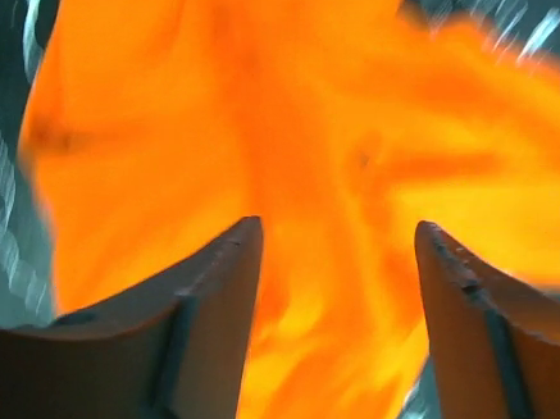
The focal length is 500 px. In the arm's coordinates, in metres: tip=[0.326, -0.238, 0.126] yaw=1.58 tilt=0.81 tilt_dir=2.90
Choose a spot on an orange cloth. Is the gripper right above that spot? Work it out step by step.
Orange cloth: pixel (236, 69)
Spot straight below the gripper: (289, 192)
Offset right in the picture ≈ -0.024 m
Offset up in the picture ≈ 0.058 m
Picture right, in the arm's axes = (cos(yaw), sin(yaw)) = (cos(1.58), sin(1.58)) = (-0.009, 1.000)
Picture up, in the arm's axes = (-sin(yaw), cos(yaw)) = (-1.000, -0.009)
Move = offset right × picture right + offset up × picture up = -0.024 × (-0.009, 1.000) + 0.058 × (-1.000, -0.009) = (-0.058, -0.025) m
New position = tip + move = (0.326, -0.238) + (-0.058, -0.025) = (0.268, -0.263) m
Distance to move = √((-0.058)² + (-0.025)²) = 0.063 m
Lined up (within 0.02 m)? 0.063 ≥ 0.02, so no
